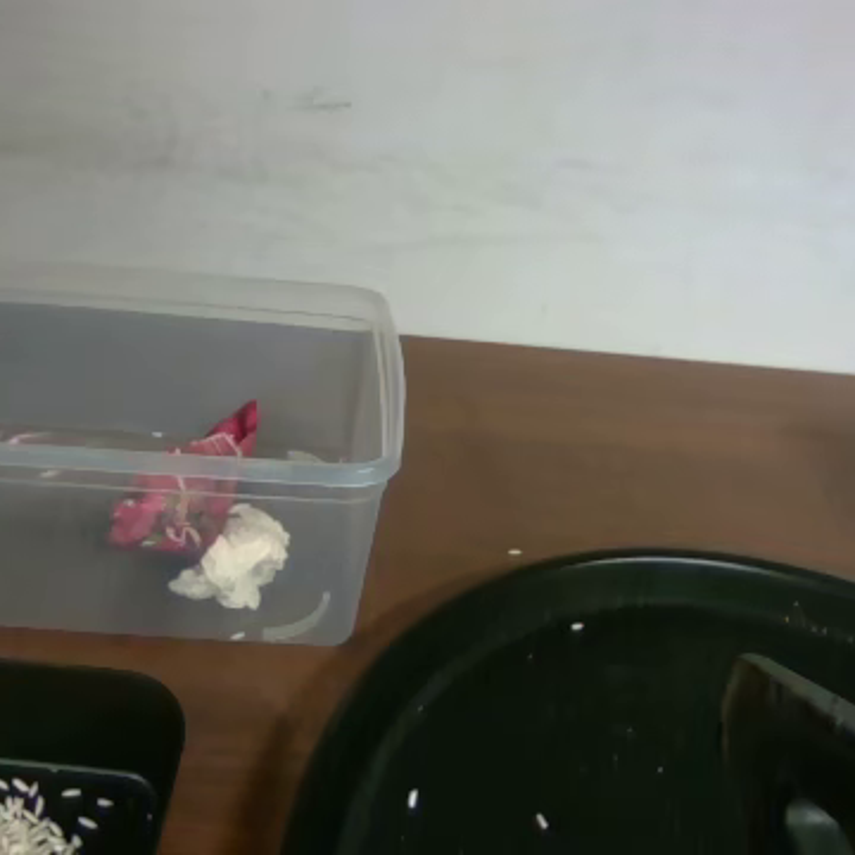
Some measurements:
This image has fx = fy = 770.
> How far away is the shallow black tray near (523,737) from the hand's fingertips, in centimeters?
22.8
